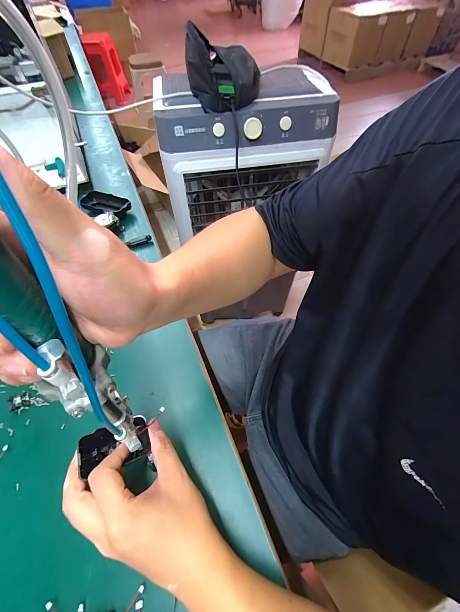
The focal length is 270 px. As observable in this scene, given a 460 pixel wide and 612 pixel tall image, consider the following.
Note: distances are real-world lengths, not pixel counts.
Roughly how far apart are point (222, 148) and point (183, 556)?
2.236ft

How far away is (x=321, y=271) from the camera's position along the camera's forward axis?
316mm

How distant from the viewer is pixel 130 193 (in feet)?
2.060

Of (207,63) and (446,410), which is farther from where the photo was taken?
(207,63)

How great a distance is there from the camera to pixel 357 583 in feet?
1.326

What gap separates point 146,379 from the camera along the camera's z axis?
0.389 metres

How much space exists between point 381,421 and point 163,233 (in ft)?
4.988

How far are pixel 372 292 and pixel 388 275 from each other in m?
0.025

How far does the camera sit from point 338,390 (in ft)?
1.076

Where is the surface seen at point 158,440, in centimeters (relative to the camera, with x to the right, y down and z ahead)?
(-7.5, 14.1, 28.5)

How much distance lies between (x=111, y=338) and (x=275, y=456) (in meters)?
0.400

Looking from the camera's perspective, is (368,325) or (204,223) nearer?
(368,325)

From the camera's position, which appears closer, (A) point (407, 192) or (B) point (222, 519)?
(A) point (407, 192)

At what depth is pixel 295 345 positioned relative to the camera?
15.58 inches

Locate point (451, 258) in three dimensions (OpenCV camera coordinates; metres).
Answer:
(0.165, -0.035, 0.202)

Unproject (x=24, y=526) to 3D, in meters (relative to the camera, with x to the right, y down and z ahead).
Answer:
(-0.228, 0.245, 0.300)

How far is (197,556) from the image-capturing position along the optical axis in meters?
0.225

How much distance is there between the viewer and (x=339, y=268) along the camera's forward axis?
0.293m

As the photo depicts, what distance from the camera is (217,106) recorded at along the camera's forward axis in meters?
0.570

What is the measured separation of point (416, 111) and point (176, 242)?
1.438 meters

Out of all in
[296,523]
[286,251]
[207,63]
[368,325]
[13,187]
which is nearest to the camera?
[13,187]

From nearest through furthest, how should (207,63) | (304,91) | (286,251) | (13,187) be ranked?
(13,187)
(286,251)
(207,63)
(304,91)

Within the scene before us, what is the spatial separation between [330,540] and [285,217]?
0.501 m
